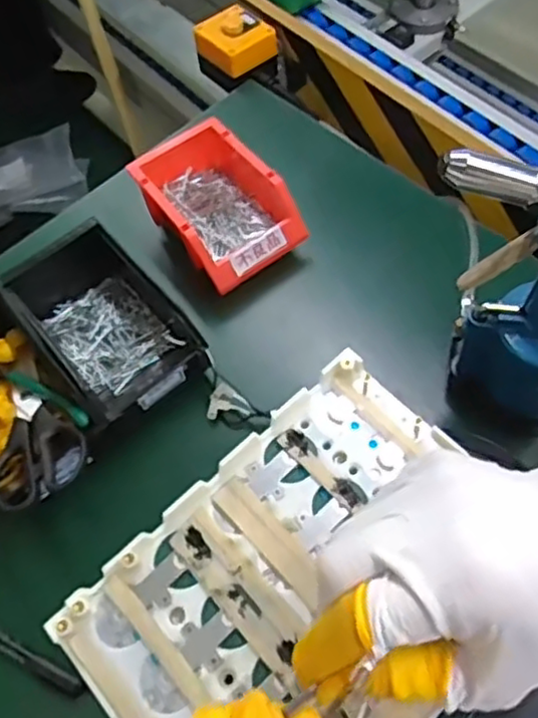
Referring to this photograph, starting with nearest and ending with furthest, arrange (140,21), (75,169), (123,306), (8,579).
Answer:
(8,579) → (123,306) → (75,169) → (140,21)

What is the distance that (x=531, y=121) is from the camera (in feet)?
4.459

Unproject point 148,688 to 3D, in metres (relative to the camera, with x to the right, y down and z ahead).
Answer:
(-0.063, 0.173, 0.376)

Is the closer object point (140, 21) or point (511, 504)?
point (511, 504)

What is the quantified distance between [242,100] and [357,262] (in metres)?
0.257

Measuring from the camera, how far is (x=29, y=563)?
22.52 inches

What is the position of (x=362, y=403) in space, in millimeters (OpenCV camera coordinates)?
(61, 28, 442)

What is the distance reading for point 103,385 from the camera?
64.0 centimetres

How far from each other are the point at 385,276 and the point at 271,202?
10.17 inches

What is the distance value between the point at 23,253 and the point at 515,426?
49.9cm

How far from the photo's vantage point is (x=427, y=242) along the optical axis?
822 millimetres

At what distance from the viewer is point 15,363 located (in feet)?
2.083

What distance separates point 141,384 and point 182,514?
25.6 cm

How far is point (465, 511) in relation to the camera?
0.800ft

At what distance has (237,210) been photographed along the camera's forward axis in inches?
27.54

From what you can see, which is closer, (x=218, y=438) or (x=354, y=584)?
(x=354, y=584)

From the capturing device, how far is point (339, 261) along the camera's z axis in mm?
913

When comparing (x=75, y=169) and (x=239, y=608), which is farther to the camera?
(x=75, y=169)

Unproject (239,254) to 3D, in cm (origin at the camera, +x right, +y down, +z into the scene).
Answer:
(-2.8, -10.2, 66.0)

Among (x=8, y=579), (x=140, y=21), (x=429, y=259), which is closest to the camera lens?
(x=8, y=579)

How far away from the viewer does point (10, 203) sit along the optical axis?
5.339 ft

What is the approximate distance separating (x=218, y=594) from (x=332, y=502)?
0.083m

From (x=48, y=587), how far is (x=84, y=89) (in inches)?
69.21
